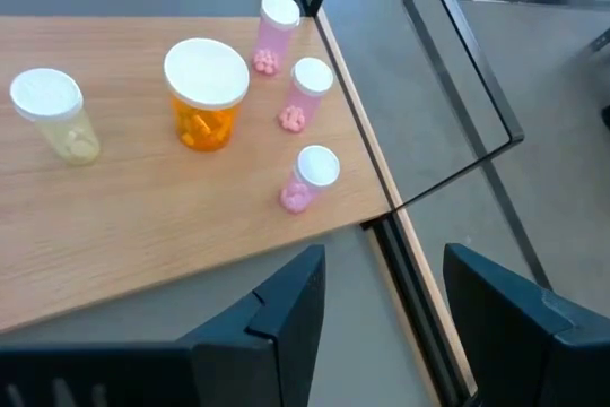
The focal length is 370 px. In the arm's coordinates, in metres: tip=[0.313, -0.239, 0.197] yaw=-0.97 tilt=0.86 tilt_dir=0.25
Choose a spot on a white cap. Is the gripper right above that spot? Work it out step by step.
White cap: at (206, 68)
Going straight down, the gripper lands at: (281, 321)
Gap right in the picture ≈ -0.069 m
Gap up in the picture ≈ 0.125 m
Picture right, in the arm's axes = (cos(yaw), sin(yaw)) = (cos(-0.97), sin(-0.97)) = (0.565, -0.825)
Picture up, in the arm's axes = (-sin(yaw), cos(yaw)) = (0.825, 0.565)
Move = gap right × picture right + gap up × picture up = -0.069 × (0.565, -0.825) + 0.125 × (0.825, 0.565) = (0.064, 0.128) m
Goal = tip + move = (0.313, -0.239) + (0.064, 0.128) = (0.377, -0.111) m
Length of the move = √(0.064² + 0.128²) = 0.143 m
Lined up (within 0.02 m)? 0.143 ≥ 0.02, so no
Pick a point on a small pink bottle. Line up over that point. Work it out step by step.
Small pink bottle: at (316, 171)
Going straight down, the gripper lands at: (281, 321)
Gap right in the picture ≈ 0.000 m
Gap up in the picture ≈ 0.078 m
Picture right, in the arm's axes = (cos(yaw), sin(yaw)) = (cos(-0.97), sin(-0.97)) = (0.565, -0.825)
Picture up, in the arm's axes = (-sin(yaw), cos(yaw)) = (0.825, 0.565)
Move = gap right × picture right + gap up × picture up = 0.000 × (0.565, -0.825) + 0.078 × (0.825, 0.565) = (0.064, 0.044) m
Goal = tip + move = (0.313, -0.239) + (0.064, 0.044) = (0.377, -0.195) m
Length of the move = √(0.064² + 0.044²) = 0.078 m
Lined up to begin with (within 0.02 m)? 0.078 ≥ 0.02, so no
